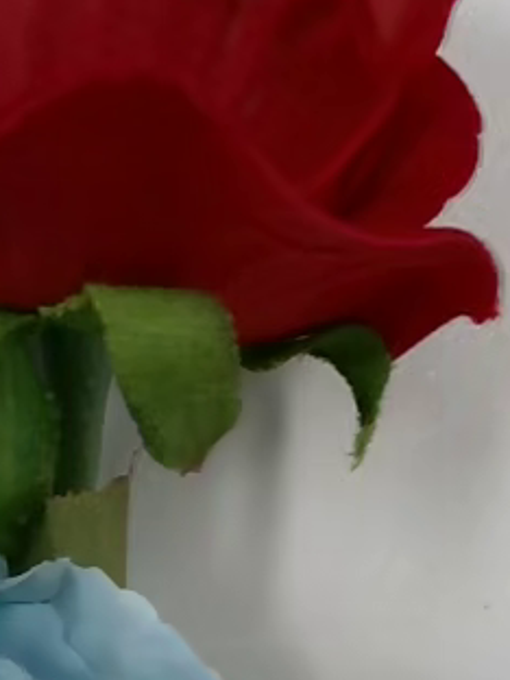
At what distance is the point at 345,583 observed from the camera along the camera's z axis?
0.110 m

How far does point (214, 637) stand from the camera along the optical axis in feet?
0.356

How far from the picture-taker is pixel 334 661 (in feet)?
0.352

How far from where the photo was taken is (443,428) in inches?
4.50

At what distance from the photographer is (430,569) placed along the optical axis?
0.361ft

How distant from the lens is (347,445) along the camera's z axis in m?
0.114

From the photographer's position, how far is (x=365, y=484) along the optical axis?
0.370ft

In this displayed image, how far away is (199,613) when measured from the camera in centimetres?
10.9

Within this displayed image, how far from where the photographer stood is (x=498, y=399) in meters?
0.115
